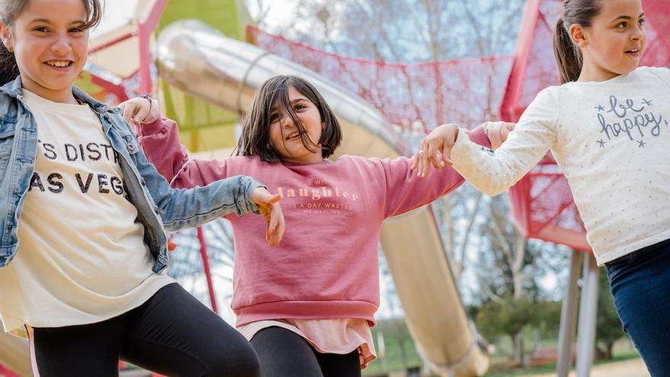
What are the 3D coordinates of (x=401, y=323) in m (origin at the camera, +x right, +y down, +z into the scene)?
(1.16, 2.34, 13.48)

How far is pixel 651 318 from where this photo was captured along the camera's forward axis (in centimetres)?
184

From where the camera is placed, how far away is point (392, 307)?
43.2 ft

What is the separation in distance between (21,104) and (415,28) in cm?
1120

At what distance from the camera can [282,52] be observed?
21.2 ft

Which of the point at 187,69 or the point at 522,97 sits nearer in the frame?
the point at 522,97

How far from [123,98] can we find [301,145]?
2920 millimetres

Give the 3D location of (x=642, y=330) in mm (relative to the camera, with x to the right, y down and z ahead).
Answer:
(739, 342, 1863)

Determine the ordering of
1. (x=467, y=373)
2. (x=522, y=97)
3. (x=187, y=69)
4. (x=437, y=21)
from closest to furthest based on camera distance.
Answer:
(x=522, y=97)
(x=187, y=69)
(x=467, y=373)
(x=437, y=21)

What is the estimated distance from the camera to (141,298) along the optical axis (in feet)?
5.75

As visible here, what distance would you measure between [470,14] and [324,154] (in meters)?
10.3

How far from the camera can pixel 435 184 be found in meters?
2.52

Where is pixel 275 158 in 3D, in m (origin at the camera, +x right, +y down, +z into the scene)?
(-0.19, -0.09, 2.42)

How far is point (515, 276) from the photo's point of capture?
1398cm

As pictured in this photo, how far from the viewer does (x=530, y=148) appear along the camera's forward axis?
6.64ft

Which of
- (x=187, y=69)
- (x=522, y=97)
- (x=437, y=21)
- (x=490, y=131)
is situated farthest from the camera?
(x=437, y=21)

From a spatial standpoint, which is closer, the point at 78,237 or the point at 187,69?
the point at 78,237

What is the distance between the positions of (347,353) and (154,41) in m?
4.02

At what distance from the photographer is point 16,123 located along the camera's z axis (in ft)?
5.68

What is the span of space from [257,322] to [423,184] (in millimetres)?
715

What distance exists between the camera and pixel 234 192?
1909 mm

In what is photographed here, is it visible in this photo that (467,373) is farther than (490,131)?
Yes

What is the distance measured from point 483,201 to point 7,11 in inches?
479
